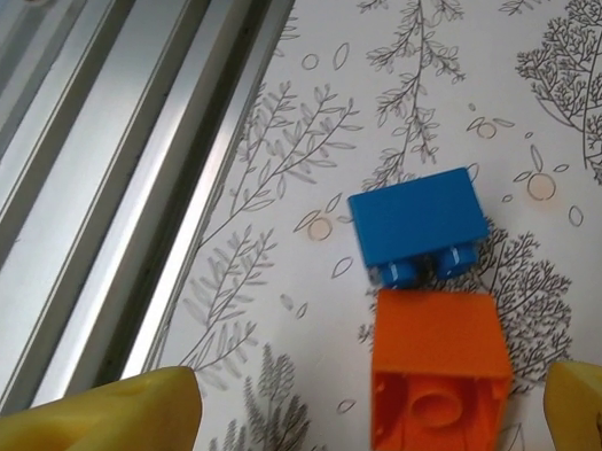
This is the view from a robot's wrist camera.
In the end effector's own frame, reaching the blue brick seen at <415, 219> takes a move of eleven millimetres to the right, twenty-four millimetres up and thirty millimetres forward.
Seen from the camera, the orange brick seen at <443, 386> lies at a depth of one hundred six millimetres.
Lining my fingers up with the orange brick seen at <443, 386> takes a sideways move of seventeen millimetres to the right.
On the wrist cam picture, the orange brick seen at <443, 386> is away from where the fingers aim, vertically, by ten millimetres down.
